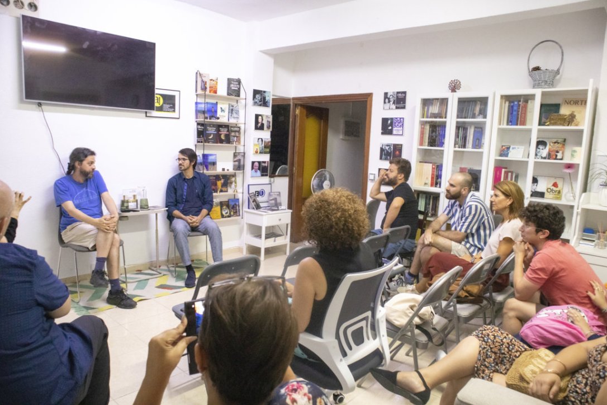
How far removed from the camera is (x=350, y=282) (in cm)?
173

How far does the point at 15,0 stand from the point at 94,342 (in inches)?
133

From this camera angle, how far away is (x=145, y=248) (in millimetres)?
4721

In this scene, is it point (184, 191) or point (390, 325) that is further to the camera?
point (184, 191)

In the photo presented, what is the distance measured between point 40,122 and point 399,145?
12.8 feet

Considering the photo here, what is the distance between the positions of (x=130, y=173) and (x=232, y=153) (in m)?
1.39

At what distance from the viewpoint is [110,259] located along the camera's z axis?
12.4ft

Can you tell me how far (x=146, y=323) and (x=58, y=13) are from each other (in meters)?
2.95

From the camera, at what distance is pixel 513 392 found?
64.5 inches

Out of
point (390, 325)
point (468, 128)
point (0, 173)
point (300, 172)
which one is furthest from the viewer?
point (300, 172)

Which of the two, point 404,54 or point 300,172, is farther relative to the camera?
point 300,172

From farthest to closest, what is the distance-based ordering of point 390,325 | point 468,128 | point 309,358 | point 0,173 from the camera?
point 468,128
point 0,173
point 390,325
point 309,358

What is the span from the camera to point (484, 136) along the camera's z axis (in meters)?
4.27

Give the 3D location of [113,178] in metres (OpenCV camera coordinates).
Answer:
(-2.01, -0.26, 4.34)

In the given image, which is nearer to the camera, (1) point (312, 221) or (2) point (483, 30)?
(1) point (312, 221)

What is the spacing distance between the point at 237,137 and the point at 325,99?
1.44 m

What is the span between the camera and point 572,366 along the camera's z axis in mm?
1738

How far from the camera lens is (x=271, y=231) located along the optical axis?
19.4 feet

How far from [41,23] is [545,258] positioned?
14.4 ft

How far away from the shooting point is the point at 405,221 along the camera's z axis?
4.26m

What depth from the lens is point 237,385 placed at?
2.76ft

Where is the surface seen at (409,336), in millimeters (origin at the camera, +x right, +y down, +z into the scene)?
(644, 809, 2481)

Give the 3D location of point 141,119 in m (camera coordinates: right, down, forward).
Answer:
(-1.78, -0.90, 4.51)
